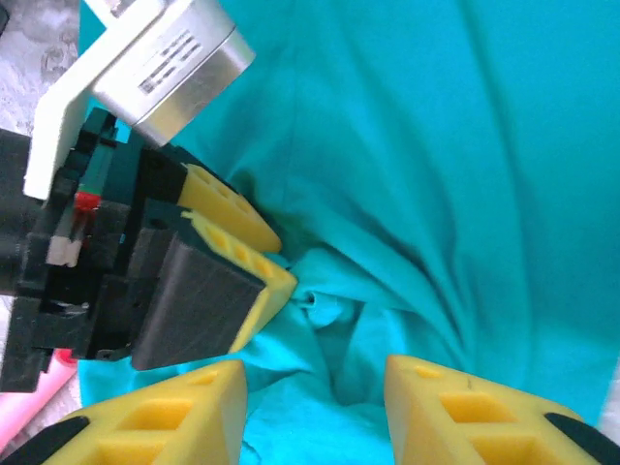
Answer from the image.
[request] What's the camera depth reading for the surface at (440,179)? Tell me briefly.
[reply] About 6.8 in from the camera.
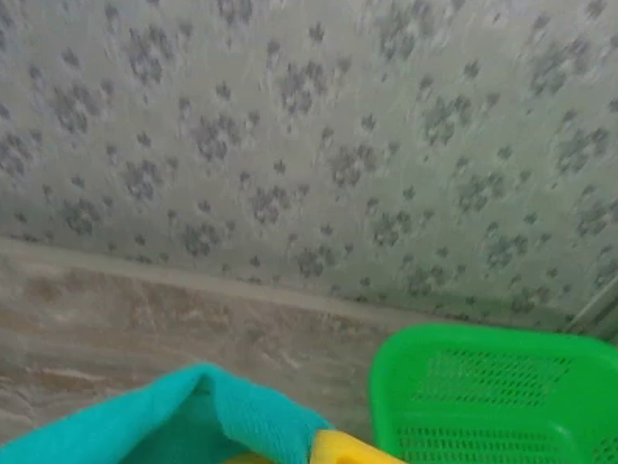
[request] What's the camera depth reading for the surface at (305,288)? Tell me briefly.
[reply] About 25.0 in from the camera.
